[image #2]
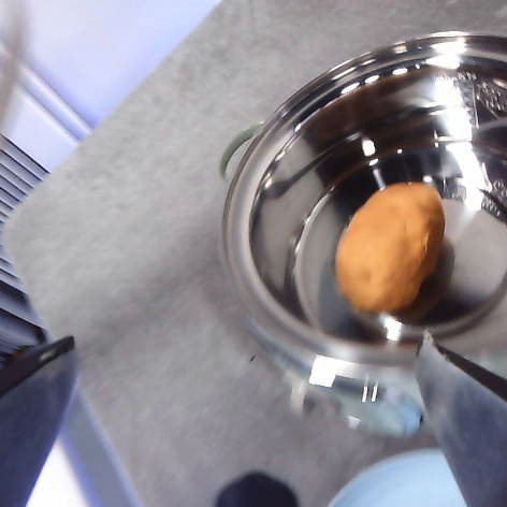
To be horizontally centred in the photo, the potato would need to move left.
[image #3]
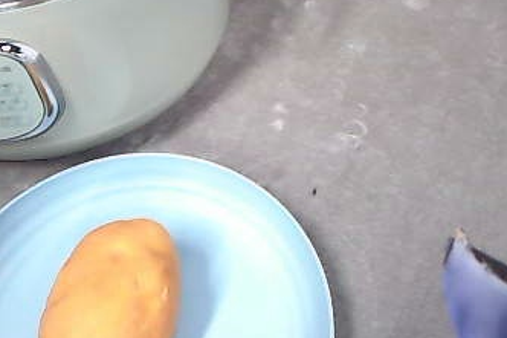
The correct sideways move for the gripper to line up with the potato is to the left.
